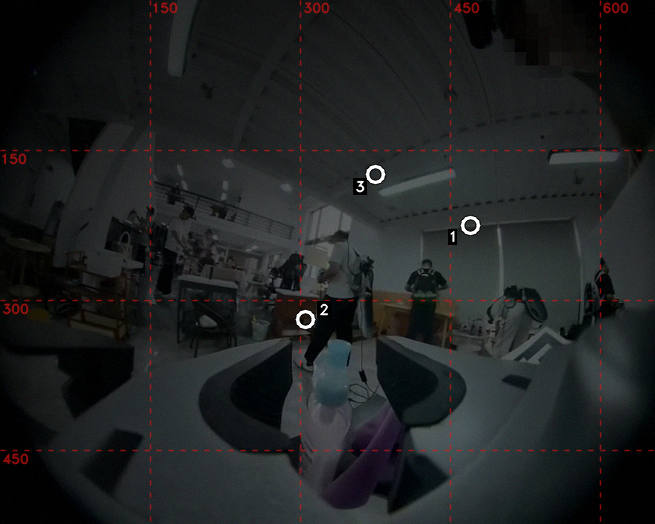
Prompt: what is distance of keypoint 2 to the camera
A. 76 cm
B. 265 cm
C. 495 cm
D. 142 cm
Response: B.

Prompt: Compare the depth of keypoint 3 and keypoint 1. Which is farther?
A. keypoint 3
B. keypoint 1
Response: B.

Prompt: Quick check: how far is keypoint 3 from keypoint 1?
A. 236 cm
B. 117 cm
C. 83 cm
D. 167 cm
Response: A.

